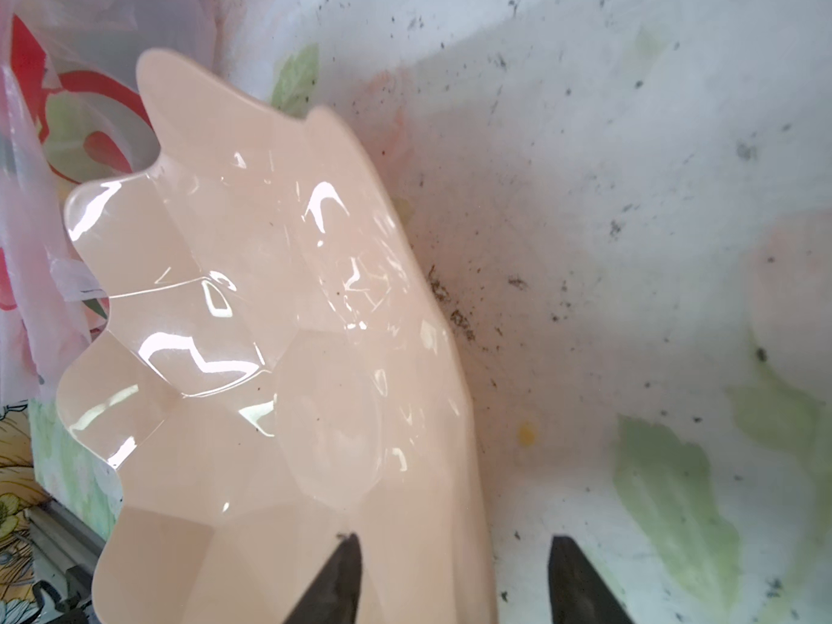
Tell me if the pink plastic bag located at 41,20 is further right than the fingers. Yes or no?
No
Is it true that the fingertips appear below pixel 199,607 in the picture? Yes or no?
No
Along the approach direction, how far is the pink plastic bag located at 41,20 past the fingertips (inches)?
5 in
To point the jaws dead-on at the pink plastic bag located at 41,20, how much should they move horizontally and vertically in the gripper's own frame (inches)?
6 in left, 5 in up
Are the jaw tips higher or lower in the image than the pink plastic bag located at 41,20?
Lower
